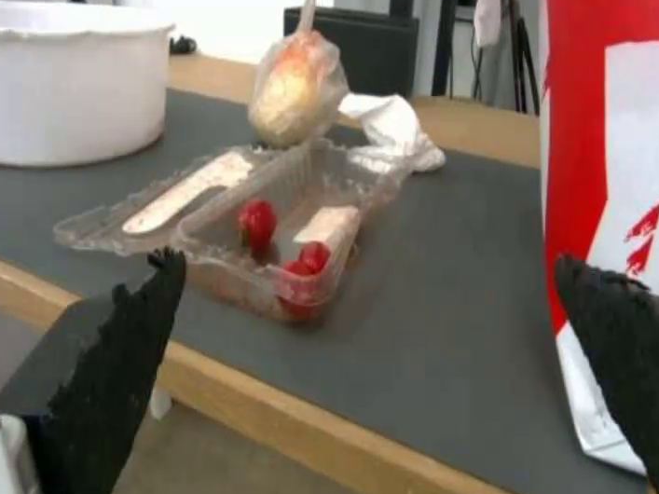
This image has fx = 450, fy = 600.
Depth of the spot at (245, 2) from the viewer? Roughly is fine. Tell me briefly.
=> Around 95 centimetres.
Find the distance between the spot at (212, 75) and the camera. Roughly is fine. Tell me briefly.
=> 84 centimetres from the camera.
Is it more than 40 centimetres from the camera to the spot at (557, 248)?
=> No
